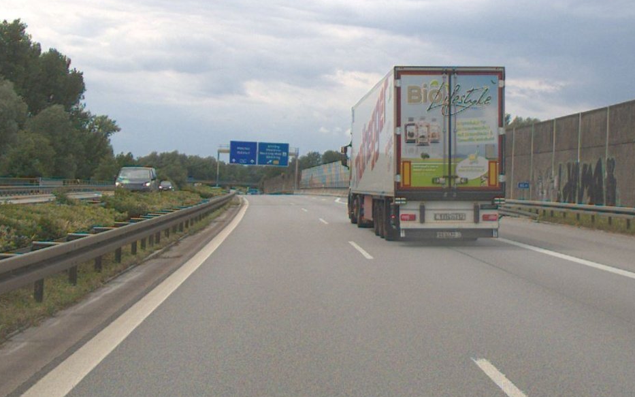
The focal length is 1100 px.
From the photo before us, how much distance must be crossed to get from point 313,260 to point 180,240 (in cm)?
712

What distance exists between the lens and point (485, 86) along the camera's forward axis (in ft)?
80.3

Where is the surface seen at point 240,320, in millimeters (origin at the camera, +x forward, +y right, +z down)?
(12114, -849, 1273)

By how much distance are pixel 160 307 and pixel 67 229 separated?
8.93 feet

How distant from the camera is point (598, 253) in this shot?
2288 centimetres

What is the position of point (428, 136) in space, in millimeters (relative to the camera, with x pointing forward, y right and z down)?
(24437, 2469, -1316)

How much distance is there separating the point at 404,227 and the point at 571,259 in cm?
658

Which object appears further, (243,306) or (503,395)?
(243,306)

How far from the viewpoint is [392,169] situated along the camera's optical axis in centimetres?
2648

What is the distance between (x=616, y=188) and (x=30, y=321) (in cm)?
3152

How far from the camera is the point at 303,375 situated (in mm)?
8634

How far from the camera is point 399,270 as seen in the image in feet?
60.6

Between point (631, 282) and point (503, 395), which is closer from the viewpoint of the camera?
point (503, 395)

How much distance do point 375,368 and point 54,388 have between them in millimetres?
2547

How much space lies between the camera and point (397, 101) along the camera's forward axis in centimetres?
2454

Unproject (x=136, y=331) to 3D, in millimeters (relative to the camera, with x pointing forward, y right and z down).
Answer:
(11147, -1827, 1282)

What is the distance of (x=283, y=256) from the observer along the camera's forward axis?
72.6 feet

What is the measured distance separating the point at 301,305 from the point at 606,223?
23.4 meters

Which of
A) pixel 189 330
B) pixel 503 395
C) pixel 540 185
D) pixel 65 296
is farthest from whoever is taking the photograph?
pixel 540 185

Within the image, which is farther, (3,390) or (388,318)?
(388,318)

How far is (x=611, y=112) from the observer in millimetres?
40607

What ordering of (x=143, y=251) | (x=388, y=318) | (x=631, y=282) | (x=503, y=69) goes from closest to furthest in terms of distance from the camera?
(x=388, y=318), (x=631, y=282), (x=143, y=251), (x=503, y=69)

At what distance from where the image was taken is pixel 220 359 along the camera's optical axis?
9436 millimetres
